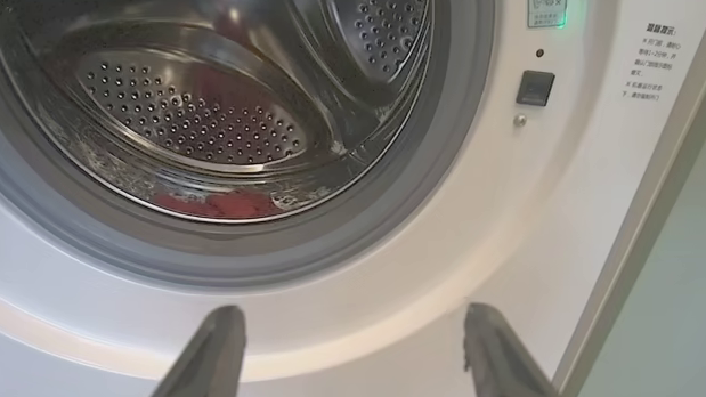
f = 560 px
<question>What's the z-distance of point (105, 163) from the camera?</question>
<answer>37.0 cm</answer>
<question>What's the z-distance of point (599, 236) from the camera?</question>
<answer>42.1 cm</answer>
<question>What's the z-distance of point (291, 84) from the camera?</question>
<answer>35.7 cm</answer>
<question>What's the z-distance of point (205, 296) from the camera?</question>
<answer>42.1 cm</answer>
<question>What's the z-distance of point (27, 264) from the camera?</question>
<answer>38.7 cm</answer>
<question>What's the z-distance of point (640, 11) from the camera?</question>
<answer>33.9 cm</answer>
